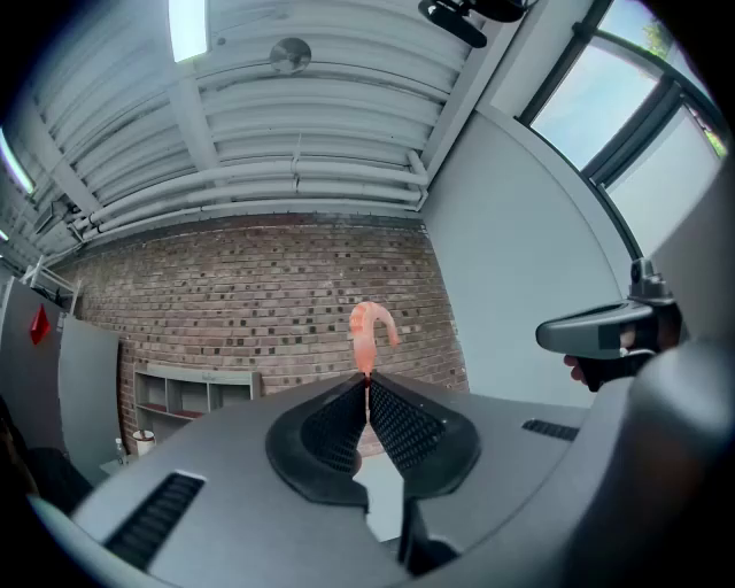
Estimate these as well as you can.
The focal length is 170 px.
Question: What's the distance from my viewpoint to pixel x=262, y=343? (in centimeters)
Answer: roughly 92.3 cm

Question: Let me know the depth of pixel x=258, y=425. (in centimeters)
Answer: roughly 4.3 cm

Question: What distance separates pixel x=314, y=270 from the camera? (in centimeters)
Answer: roughly 117.7 cm

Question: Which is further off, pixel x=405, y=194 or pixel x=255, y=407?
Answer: pixel x=405, y=194

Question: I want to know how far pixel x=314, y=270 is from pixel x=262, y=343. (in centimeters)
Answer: roughly 58.5 cm

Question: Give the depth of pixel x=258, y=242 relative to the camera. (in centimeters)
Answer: roughly 116.2 cm

